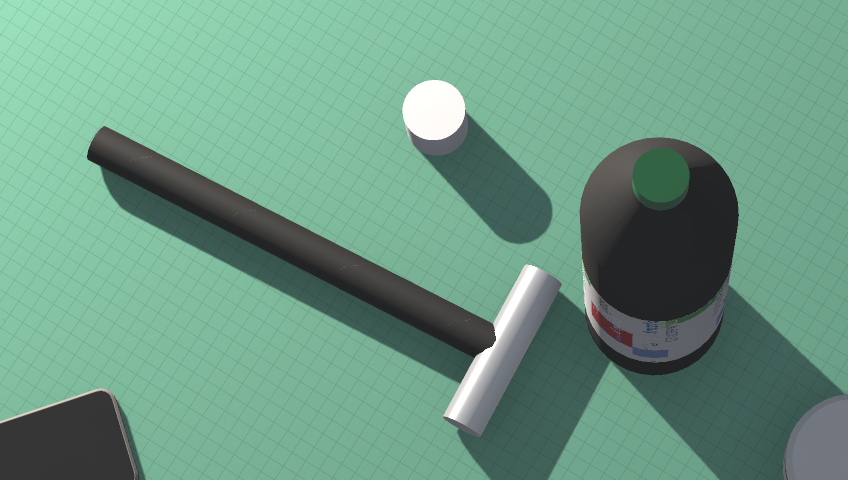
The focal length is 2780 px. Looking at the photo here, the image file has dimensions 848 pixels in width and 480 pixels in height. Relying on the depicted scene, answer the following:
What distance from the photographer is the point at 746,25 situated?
1.805 meters

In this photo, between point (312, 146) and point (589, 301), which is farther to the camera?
point (312, 146)

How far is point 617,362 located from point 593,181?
239 millimetres

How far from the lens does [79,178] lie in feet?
5.938

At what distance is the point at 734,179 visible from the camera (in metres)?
1.780

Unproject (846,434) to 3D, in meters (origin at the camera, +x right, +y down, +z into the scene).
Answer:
(0.259, 0.119, 1.699)

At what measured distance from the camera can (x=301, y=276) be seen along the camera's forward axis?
5.851 feet

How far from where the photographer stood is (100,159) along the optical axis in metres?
1.791

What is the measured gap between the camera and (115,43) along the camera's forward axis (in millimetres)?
1831

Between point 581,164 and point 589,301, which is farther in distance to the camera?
point 581,164

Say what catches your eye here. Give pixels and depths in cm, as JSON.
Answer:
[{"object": "cylinder", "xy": [435, 117], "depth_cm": 176.6}]

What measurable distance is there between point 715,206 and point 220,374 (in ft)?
1.321

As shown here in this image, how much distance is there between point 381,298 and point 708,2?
292 mm

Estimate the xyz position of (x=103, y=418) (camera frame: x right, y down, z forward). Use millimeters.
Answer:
(-203, 113, 1761)

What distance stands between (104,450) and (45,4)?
1.004 ft

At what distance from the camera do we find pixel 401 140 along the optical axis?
180.1 cm

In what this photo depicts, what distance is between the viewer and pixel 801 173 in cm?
177.8
